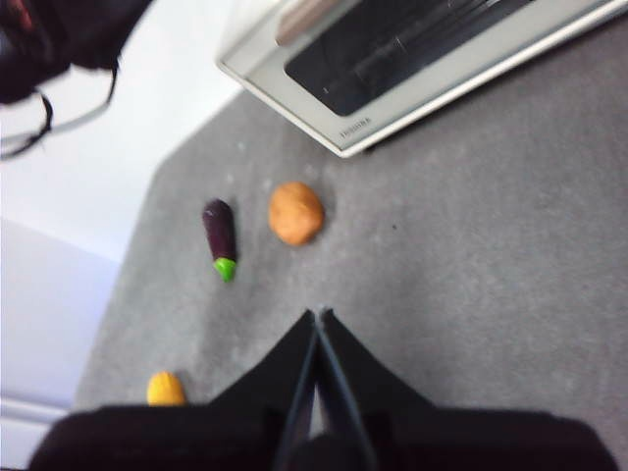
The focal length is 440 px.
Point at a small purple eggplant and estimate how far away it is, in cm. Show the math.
Location: (221, 236)
Edge pixels: (208, 241), (236, 238)
Size in pixels = sqrt((236 - 208)^2 + (241 - 238)^2) = 28 px
Actual size: about 3.9 cm
Distance = focal length * actual size / size in pixels = 440 * 3.9 / 28 = 61.3 cm
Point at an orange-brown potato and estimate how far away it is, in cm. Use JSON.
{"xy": [296, 212], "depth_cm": 49.1}
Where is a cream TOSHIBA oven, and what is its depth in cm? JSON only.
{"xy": [412, 59], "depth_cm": 38.7}
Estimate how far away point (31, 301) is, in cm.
142.3
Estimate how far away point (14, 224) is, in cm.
142.3
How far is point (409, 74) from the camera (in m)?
0.400
